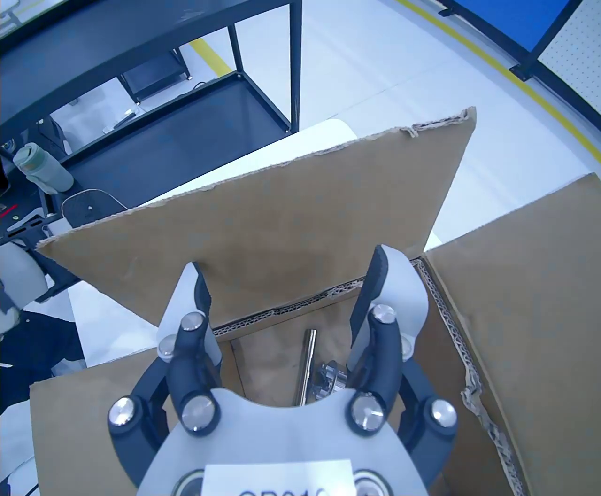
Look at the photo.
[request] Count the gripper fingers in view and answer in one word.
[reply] Two
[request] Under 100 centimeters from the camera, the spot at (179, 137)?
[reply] yes
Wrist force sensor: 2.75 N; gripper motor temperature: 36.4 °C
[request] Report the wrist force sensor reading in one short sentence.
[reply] The wrist force sensor reads 2.75 N.
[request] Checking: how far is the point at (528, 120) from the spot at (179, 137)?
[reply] I get 186.0 centimeters.
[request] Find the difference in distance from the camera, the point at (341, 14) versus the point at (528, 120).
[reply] 25.8 centimeters behind.
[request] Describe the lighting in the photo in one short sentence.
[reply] The scene is brightly lit with a cool, bluish tint.
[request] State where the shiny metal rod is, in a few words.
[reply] inside the cardboard box
